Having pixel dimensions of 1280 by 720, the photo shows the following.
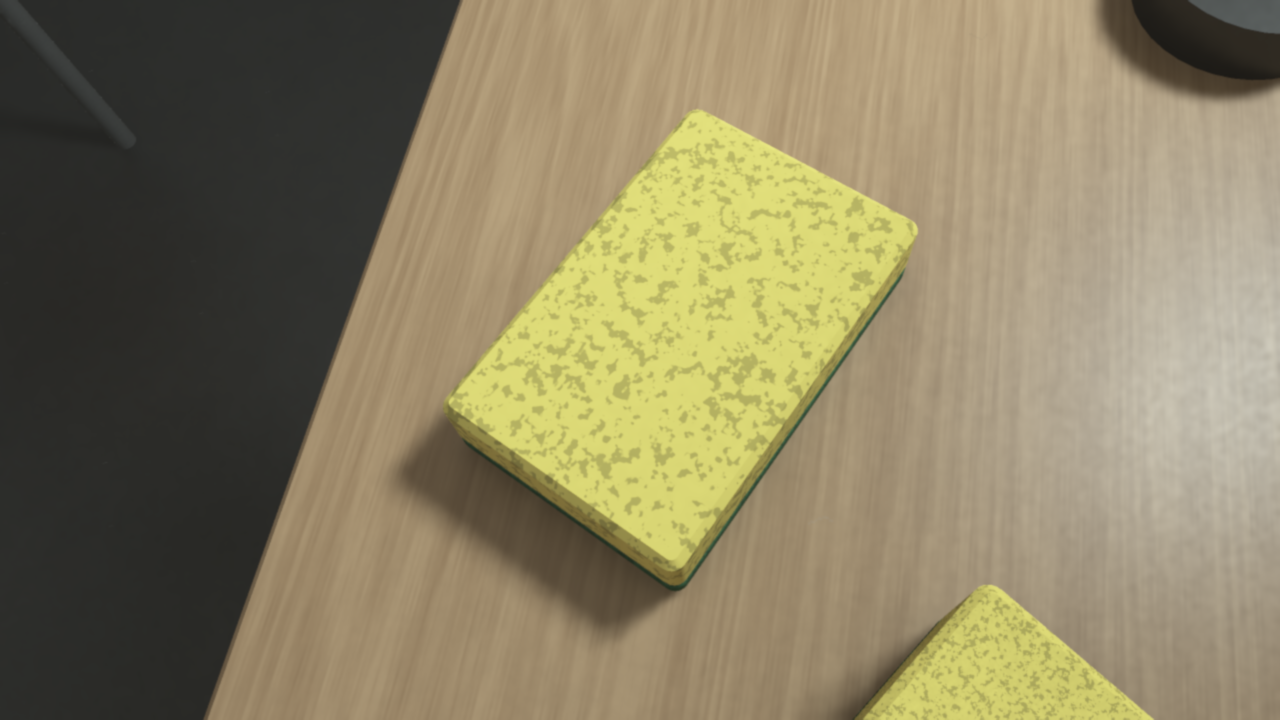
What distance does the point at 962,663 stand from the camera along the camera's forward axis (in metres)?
0.19

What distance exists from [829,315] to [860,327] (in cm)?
1.7

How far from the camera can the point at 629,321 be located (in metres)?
0.24

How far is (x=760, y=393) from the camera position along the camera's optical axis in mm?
233

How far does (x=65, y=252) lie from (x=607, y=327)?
53.56 inches

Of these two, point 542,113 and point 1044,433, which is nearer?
point 1044,433

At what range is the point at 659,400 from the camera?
0.23 metres

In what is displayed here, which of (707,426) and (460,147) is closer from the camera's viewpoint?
(707,426)

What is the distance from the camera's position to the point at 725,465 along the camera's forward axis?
0.23 metres

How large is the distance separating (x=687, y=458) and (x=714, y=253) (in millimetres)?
55

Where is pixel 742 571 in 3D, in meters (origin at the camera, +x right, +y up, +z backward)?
(0.025, -0.052, -0.240)

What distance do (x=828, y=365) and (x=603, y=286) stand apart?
0.06 metres

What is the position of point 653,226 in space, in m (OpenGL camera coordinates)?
(0.004, 0.035, -0.254)

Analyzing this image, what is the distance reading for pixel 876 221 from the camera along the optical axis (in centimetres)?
25.0

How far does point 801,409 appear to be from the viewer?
0.24 meters

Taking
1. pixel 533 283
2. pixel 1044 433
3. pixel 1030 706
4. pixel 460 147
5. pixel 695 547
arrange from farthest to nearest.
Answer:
1. pixel 460 147
2. pixel 533 283
3. pixel 1044 433
4. pixel 695 547
5. pixel 1030 706

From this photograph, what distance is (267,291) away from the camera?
129.7 cm
